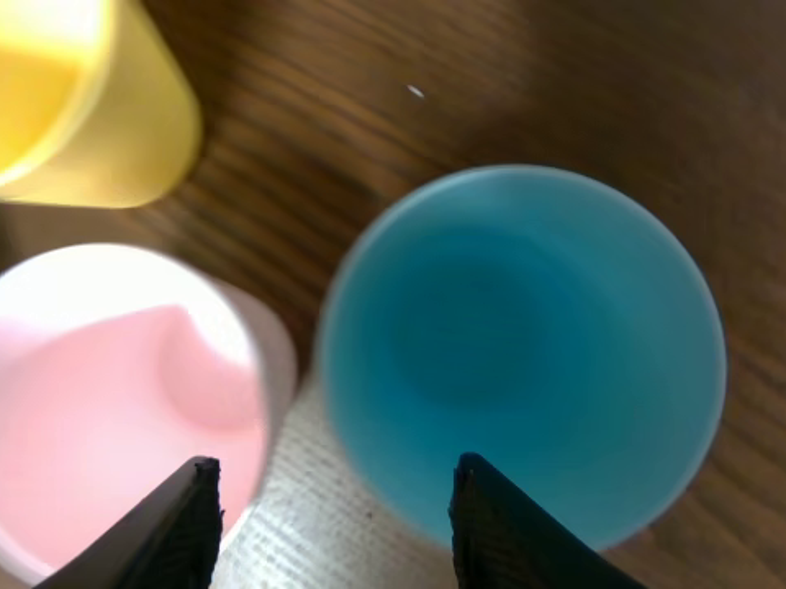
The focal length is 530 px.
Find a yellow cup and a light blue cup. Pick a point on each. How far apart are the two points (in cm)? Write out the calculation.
Yellow cup: at (12, 100), depth ≈ 16.4 cm
Light blue cup: at (521, 332), depth ≈ 17.9 cm
Offset in the image plane ≈ 18.0 cm
Depth offset = 17.9 − 16.4 = 1.5 cm
Total distance = √(offset in the image plane² + depth offset²) = √(18.0² + 1.5²) = 18.1 cm
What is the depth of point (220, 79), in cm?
19.8
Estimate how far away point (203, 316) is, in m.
0.170
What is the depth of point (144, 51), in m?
0.134
